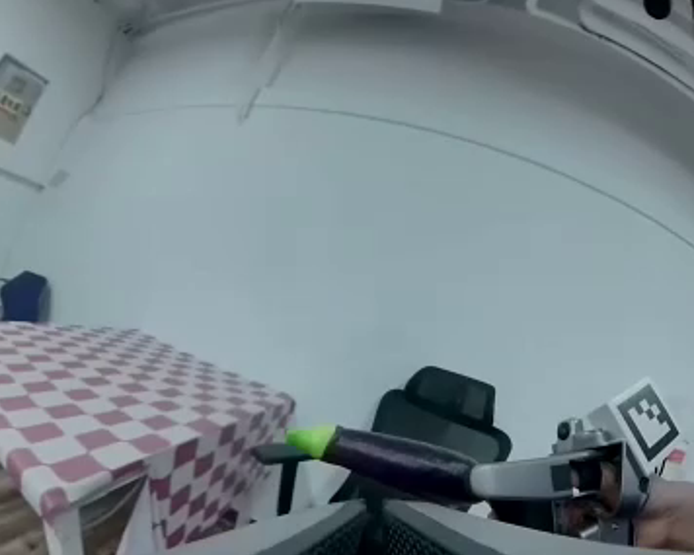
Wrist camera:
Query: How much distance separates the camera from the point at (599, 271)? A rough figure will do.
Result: 106 cm
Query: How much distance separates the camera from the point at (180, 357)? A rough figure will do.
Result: 124 cm
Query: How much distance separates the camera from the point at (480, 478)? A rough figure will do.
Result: 16 cm
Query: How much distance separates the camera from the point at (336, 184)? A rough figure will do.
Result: 138 cm
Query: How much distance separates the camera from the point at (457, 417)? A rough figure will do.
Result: 94 cm
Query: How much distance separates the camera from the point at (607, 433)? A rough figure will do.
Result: 15 cm
